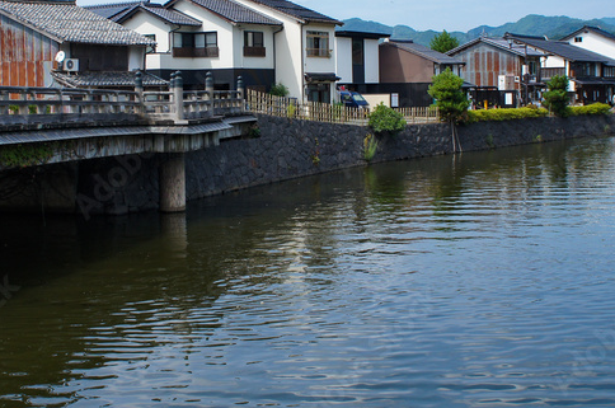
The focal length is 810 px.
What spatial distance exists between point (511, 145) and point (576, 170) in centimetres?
1891

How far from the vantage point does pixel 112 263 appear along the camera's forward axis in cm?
2190

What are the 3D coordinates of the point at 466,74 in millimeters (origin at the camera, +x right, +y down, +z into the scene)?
(15272, -12493, 78123)

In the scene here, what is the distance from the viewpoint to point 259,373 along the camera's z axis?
43.4 feet

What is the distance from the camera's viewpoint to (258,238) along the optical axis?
25.6 meters

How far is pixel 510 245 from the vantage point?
76.7ft

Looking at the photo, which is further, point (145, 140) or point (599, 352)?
point (145, 140)

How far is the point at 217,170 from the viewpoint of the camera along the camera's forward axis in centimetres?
3584

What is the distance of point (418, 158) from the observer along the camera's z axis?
5380 cm

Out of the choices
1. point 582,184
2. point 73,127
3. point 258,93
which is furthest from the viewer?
point 258,93

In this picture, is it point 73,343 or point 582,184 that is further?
point 582,184

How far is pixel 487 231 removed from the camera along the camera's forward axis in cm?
2592

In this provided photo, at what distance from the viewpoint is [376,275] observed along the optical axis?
2004cm

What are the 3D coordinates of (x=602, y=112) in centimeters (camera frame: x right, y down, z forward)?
(2728, -855, 7622)

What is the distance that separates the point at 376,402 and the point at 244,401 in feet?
6.23

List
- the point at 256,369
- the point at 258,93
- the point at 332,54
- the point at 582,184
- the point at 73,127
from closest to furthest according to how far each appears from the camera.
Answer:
the point at 256,369
the point at 73,127
the point at 582,184
the point at 258,93
the point at 332,54

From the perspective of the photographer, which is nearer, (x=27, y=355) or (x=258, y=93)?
(x=27, y=355)

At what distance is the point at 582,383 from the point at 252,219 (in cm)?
1816

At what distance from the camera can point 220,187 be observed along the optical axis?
35936 millimetres

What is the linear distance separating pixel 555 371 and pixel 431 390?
2.12m

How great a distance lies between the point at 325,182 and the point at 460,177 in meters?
7.27

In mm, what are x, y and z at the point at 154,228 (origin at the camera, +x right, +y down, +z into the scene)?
(-5195, 804, 27439)

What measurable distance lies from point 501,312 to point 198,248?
10334 mm
